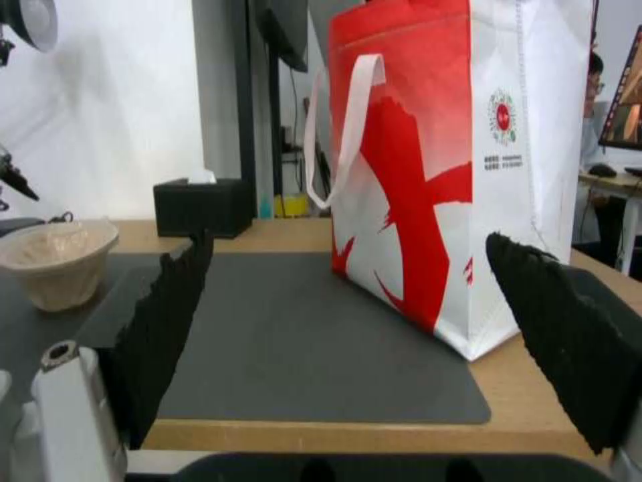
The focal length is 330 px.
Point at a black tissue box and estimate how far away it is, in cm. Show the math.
Location: (219, 208)
Edges: (155, 208), (253, 208)
Apparent size = 253 - 155 = 98 px
True size ≈ 23.1 cm
Depth = focal length * true size / apparent size = 330 * 23.1 / 98 = 77.8 cm
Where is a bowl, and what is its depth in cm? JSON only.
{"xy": [74, 270], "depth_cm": 43.1}
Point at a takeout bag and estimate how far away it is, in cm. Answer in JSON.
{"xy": [442, 106], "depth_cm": 32.7}
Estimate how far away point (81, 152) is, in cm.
93.5
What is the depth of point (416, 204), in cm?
35.4
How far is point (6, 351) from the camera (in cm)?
39.5
